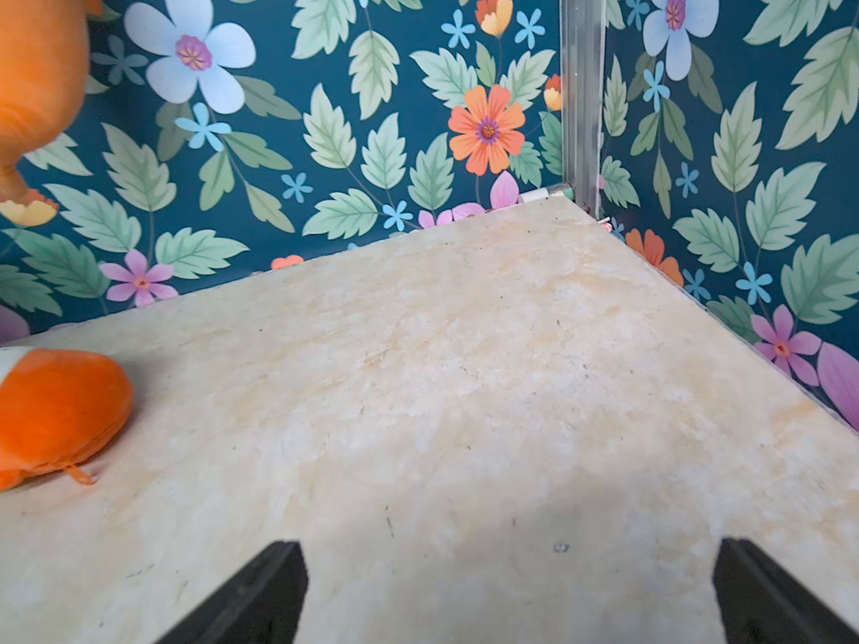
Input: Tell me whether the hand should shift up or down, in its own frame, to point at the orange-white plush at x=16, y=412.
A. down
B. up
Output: A. down
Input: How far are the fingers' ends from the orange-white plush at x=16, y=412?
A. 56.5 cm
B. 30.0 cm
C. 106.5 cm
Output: B. 30.0 cm
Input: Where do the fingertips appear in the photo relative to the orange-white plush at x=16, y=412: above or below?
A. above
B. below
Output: B. below
